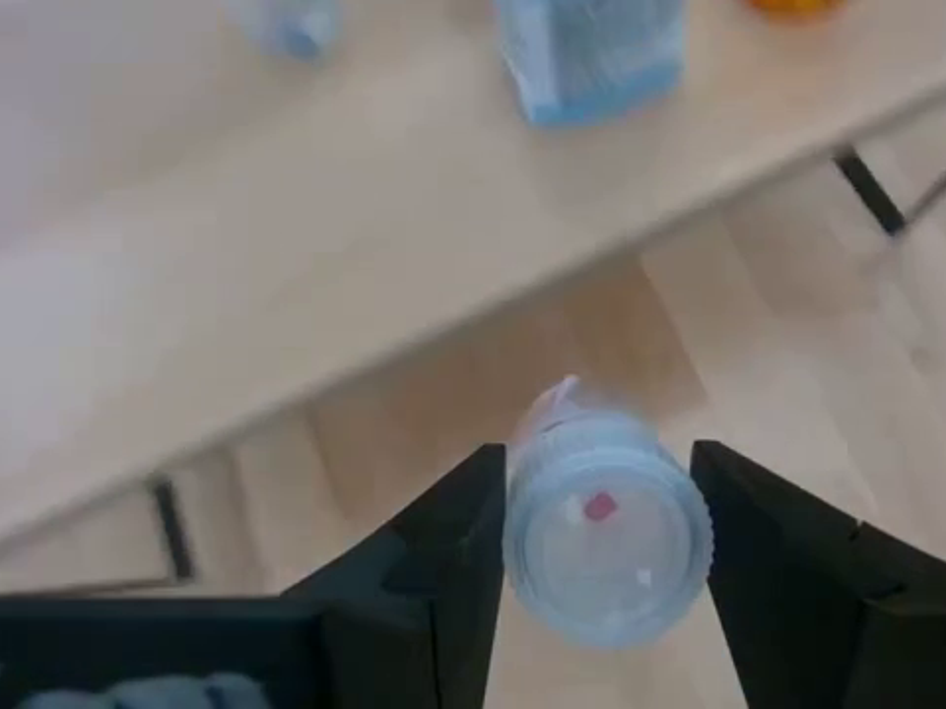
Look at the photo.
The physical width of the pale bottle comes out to 3.5 centimeters.
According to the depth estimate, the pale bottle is 9.4 centimeters from the camera.
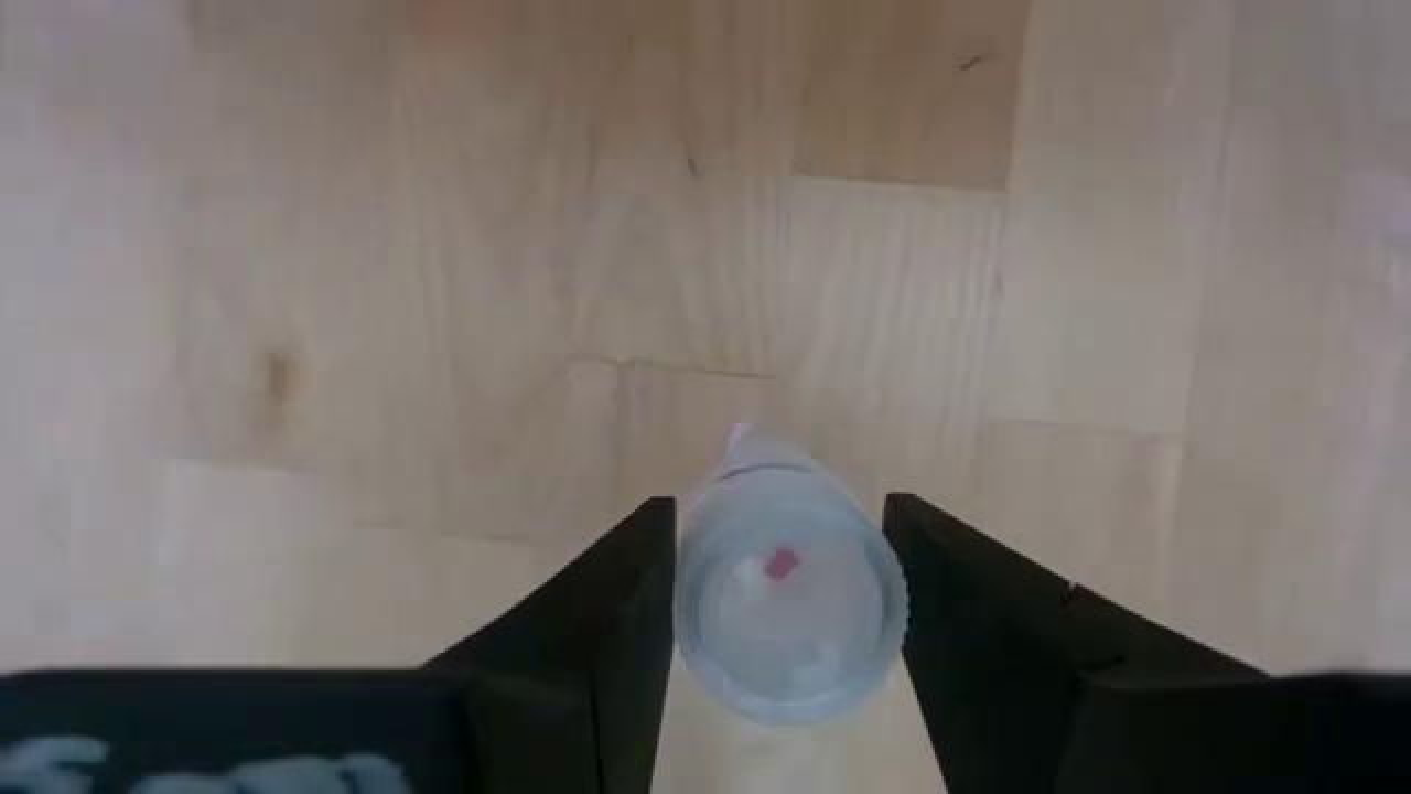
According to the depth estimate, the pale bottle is 9.3 centimeters from the camera.
